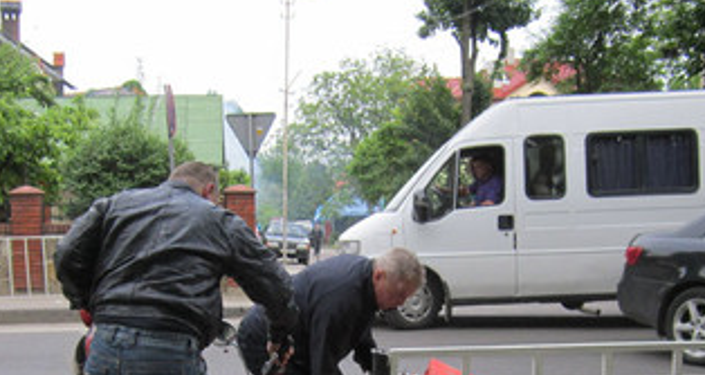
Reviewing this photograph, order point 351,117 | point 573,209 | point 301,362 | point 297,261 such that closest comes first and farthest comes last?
point 301,362 < point 573,209 < point 297,261 < point 351,117

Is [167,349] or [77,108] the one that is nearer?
[167,349]

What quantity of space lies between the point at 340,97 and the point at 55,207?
38495 millimetres

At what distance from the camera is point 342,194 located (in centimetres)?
6157

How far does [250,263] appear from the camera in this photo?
2678mm

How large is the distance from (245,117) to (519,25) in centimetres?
1267

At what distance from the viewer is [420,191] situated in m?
8.65

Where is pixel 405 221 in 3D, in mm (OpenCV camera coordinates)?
(601, 393, 8706)

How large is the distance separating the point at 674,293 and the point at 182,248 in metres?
5.55

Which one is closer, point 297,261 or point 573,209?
point 573,209

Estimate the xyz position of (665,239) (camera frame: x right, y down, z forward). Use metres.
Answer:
(2.82, 0.47, 6.96)

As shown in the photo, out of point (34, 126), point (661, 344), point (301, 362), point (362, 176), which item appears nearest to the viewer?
point (661, 344)

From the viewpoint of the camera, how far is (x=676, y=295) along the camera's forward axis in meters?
6.81

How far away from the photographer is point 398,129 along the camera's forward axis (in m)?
29.8

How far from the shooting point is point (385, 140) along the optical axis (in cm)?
3179

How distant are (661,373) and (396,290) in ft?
11.4

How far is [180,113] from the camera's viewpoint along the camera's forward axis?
42.5 meters

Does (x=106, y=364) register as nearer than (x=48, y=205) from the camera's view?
Yes

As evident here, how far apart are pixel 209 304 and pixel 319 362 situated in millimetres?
845

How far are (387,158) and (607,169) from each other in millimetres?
23548

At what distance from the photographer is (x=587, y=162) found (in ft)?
28.2

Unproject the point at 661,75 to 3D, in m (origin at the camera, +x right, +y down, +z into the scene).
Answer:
(11.24, -4.09, 28.22)

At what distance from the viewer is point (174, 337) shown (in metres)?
2.48
